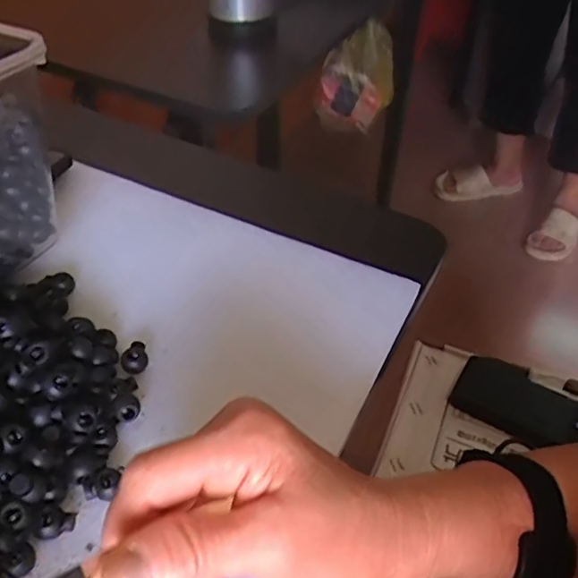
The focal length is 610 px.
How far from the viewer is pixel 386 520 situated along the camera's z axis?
23.7 cm

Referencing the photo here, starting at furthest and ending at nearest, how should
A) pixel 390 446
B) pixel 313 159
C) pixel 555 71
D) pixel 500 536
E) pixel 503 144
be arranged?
pixel 503 144 → pixel 313 159 → pixel 555 71 → pixel 390 446 → pixel 500 536

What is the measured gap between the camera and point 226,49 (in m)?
0.727

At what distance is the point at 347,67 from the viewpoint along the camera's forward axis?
1.205 meters

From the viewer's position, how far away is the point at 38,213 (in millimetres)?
390

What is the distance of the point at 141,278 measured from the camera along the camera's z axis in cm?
41.6

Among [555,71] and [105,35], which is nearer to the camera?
[105,35]

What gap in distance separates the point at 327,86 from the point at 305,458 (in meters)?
1.122

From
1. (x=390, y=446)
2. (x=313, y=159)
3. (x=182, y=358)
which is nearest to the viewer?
(x=182, y=358)

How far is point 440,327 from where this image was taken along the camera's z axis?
1763 mm

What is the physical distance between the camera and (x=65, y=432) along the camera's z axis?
1.019 feet

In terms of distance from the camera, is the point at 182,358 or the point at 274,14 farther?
the point at 274,14

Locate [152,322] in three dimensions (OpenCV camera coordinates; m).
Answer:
(-0.088, 0.022, 0.393)

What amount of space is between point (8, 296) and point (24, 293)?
1.3cm

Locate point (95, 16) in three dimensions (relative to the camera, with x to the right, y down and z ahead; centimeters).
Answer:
(-31.2, -43.9, 97.5)

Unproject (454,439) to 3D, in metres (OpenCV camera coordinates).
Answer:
(0.187, 0.171, 0.687)

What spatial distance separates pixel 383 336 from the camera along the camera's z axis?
388 millimetres

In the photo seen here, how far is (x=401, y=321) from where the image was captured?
398 millimetres

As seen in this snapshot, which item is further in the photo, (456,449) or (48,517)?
(456,449)

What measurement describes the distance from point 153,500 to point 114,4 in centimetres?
92.5

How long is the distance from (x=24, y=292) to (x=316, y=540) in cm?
25.8
